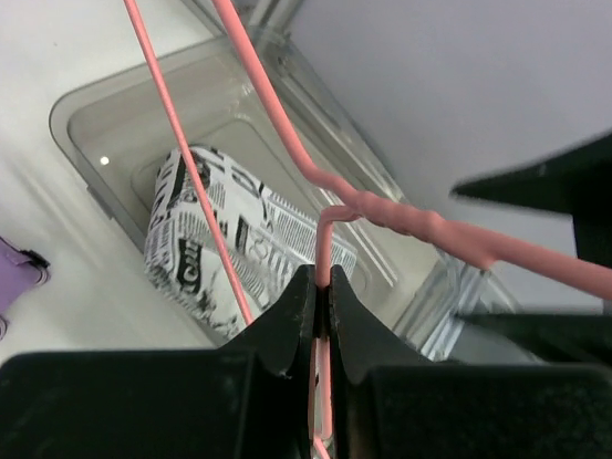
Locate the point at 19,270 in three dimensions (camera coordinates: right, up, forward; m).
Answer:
(-0.242, -0.035, 0.370)

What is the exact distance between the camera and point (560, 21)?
39.2 cm

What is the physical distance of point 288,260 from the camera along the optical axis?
47.4cm

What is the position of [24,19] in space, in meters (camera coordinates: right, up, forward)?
(-0.319, 0.239, 0.489)

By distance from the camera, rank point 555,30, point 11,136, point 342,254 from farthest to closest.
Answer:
point 342,254
point 11,136
point 555,30

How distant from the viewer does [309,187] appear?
60.1cm

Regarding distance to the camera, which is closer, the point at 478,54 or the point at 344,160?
the point at 478,54

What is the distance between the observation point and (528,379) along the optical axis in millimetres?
32

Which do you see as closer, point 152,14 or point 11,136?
point 11,136

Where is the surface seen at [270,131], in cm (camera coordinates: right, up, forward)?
(-4.9, 13.6, 59.7)

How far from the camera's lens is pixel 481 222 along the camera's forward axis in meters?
0.636

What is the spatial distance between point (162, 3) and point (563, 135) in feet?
1.758

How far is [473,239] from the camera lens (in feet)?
0.336

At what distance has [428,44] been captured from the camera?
479 mm

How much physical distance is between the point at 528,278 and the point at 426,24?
0.420 m

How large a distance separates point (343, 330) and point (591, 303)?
26.56 inches

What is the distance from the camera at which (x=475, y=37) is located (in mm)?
446

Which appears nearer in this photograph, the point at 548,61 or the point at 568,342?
the point at 568,342

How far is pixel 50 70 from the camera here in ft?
1.591

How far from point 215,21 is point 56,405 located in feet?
2.104

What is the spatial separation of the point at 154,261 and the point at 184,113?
11.74 inches

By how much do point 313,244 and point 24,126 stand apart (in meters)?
0.342

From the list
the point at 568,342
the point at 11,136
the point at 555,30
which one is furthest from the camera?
the point at 11,136
